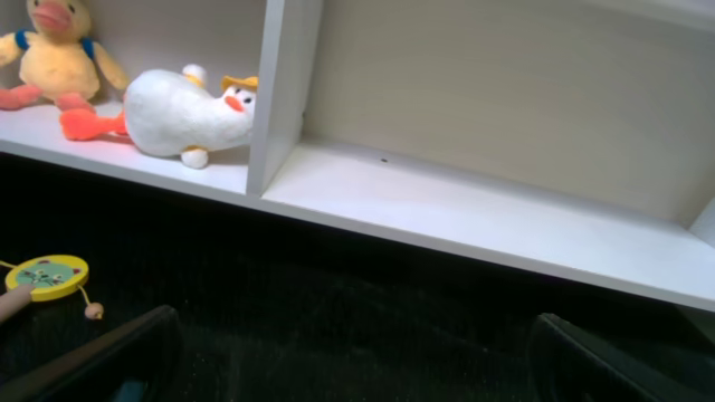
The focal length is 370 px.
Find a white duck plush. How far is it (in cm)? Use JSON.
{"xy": [180, 122], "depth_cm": 31.0}
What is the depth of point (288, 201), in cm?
31.7
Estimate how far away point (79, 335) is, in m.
0.259
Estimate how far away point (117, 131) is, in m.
0.339
